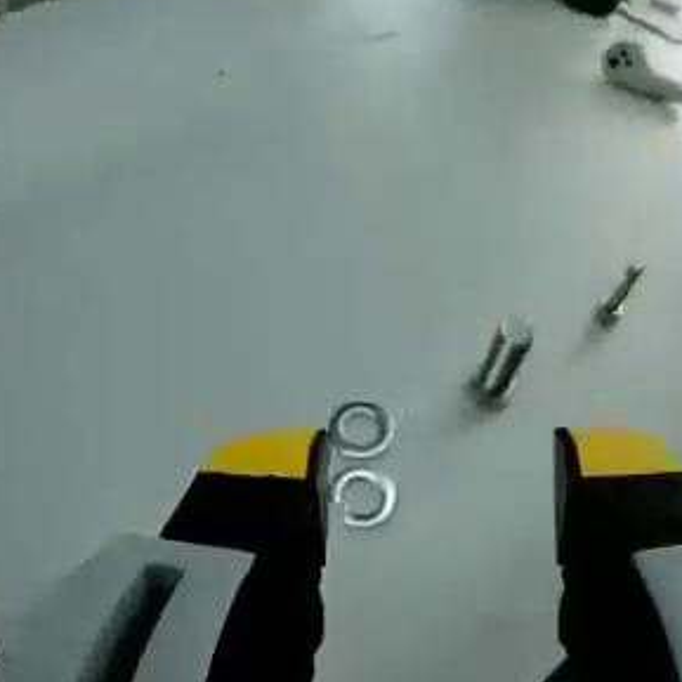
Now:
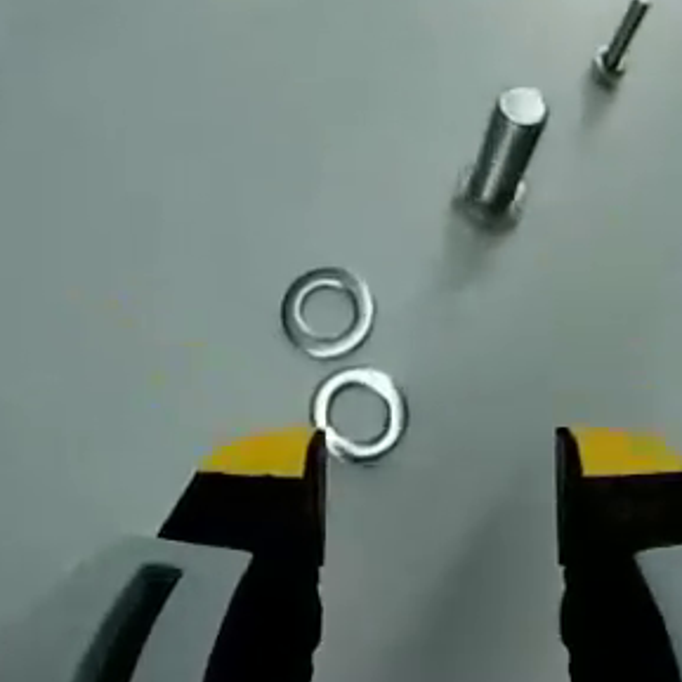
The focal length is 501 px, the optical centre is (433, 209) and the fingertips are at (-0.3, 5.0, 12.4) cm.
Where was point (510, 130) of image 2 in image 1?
[506, 346]
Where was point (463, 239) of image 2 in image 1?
[465, 409]
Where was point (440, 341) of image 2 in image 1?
[436, 467]
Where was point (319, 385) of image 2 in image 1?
[340, 473]
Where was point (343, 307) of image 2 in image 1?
[372, 428]
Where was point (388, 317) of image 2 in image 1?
[401, 443]
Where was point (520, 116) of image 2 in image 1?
[514, 338]
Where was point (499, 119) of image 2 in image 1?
[500, 336]
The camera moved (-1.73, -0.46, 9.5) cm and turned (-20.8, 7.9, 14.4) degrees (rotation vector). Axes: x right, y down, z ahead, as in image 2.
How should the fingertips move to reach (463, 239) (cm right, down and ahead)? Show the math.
Match in image 1: (465, 409)
Lens distortion: too large to triangulate
Depth by eye: about 21.2 cm
Right of the camera = (x - centre x) * depth / focal length = (463 - 433) * 21.2 / 501 = 1.3 cm
Down from the camera = (y - centre y) * depth / focal length = (239 - 209) * 21.2 / 501 = 1.3 cm
Offset = (right, down, depth) - fingertips = (1.3, 1.3, 21.2) - (-0.3, 5.0, 12.4) = (1.6, -3.7, 8.8) cm
Between the fingers? no
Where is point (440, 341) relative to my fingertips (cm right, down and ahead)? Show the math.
Match in image 1: (436, 467)
Lens distortion: too large to triangulate
Depth by eye: about 19.1 cm
Right of the camera = (x - centre x) * depth / focal length = (440 - 433) * 19.1 / 501 = 0.3 cm
Down from the camera = (y - centre y) * depth / focal length = (341 - 209) * 19.1 / 501 = 5.0 cm
Offset = (right, down, depth) - fingertips = (0.3, 5.0, 19.1) - (-0.3, 5.0, 12.4) = (0.6, 0.0, 6.7) cm
Between the fingers? no
